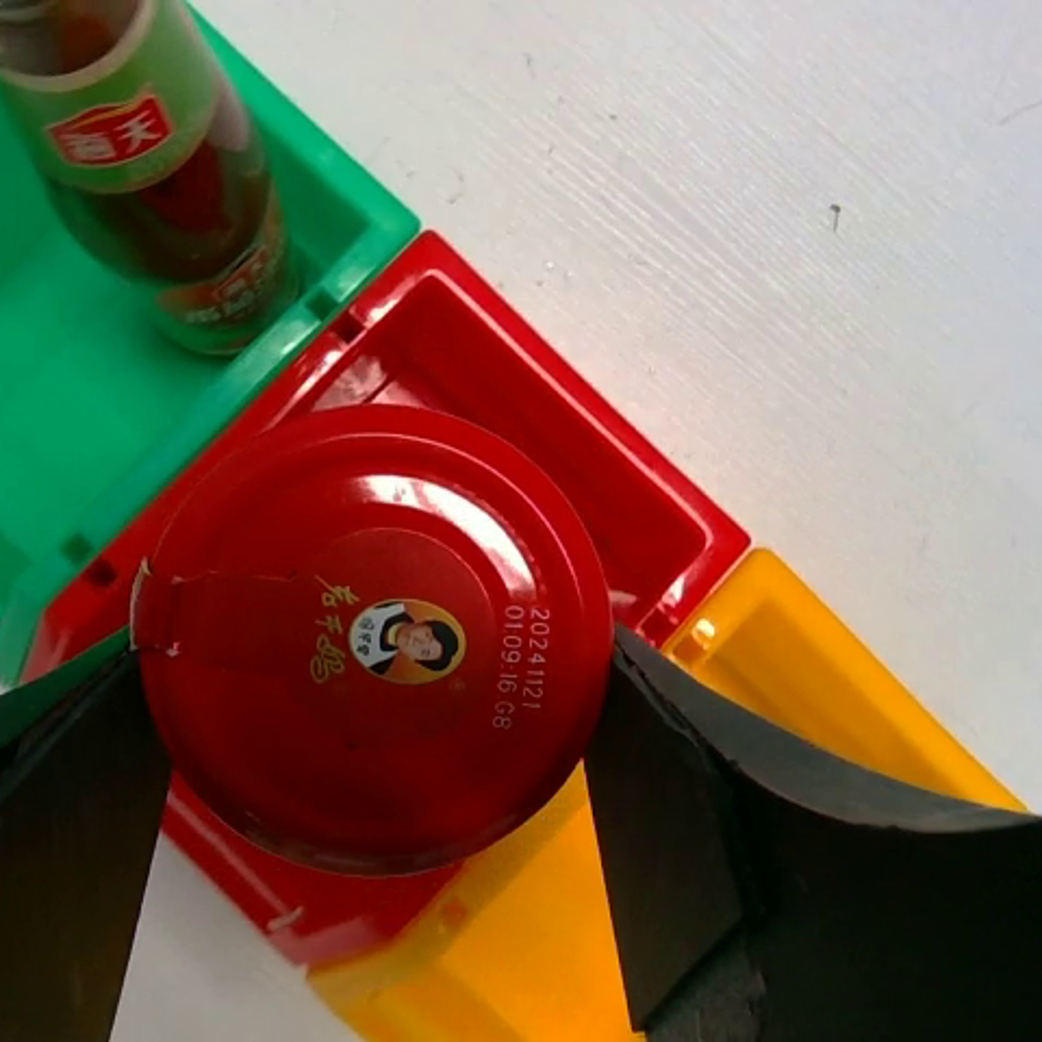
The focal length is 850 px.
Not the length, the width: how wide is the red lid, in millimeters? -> about 64 millimeters
